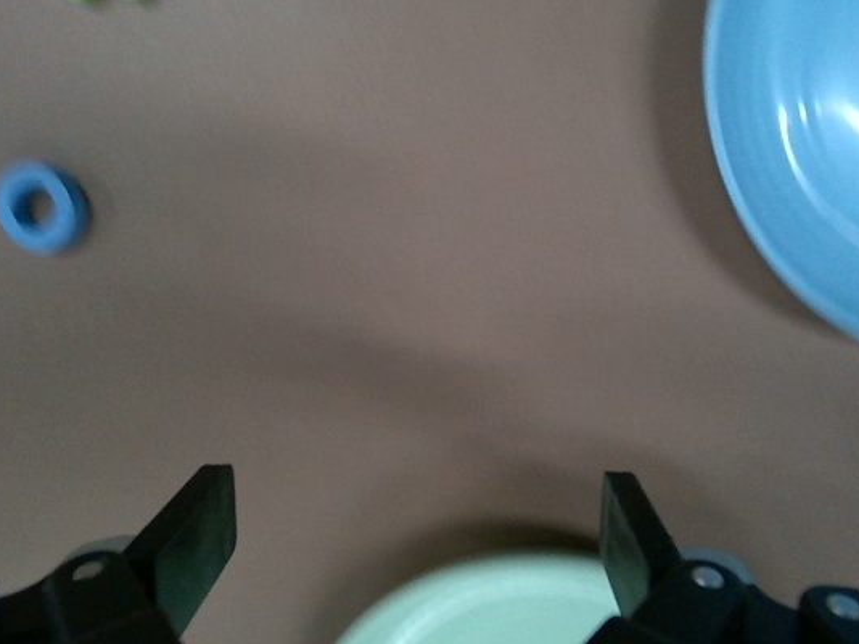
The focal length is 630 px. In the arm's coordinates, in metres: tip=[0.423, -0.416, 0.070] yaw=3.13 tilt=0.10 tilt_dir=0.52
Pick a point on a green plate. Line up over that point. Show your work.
Green plate: pixel (547, 596)
Going straight down, the gripper lands at: (450, 396)
Error right in the picture ≈ 0.037 m
Error up in the picture ≈ -0.080 m
Picture right, in the arm's axes = (cos(yaw), sin(yaw)) = (cos(3.13), sin(3.13)) = (-1.000, 0.012)
Picture up, in the arm's axes = (-sin(yaw), cos(yaw)) = (-0.012, -1.000)
Move = error right × picture right + error up × picture up = 0.037 × (-1.000, 0.012) + (-0.080) × (-0.012, -1.000) = (-0.036, 0.080) m
New position = tip + move = (0.423, -0.416) + (-0.036, 0.080) = (0.387, -0.336) m
Length of the move = √((-0.036)² + 0.080²) = 0.088 m
Already lined up (within 0.02 m)? 0.088 ≥ 0.02, so no
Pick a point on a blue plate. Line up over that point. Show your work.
Blue plate: pixel (837, 31)
Going straight down, the gripper lands at: (450, 396)
Error right in the picture ≈ 0.132 m
Error up in the picture ≈ 0.129 m
Picture right, in the arm's axes = (cos(yaw), sin(yaw)) = (cos(3.13), sin(3.13)) = (-1.000, 0.012)
Picture up, in the arm's axes = (-sin(yaw), cos(yaw)) = (-0.012, -1.000)
Move = error right × picture right + error up × picture up = 0.132 × (-1.000, 0.012) + 0.129 × (-0.012, -1.000) = (-0.134, -0.127) m
New position = tip + move = (0.423, -0.416) + (-0.134, -0.127) = (0.289, -0.543) m
Length of the move = √((-0.134)² + (-0.127)²) = 0.185 m
Already lined up (within 0.02 m)? 0.185 ≥ 0.02, so no
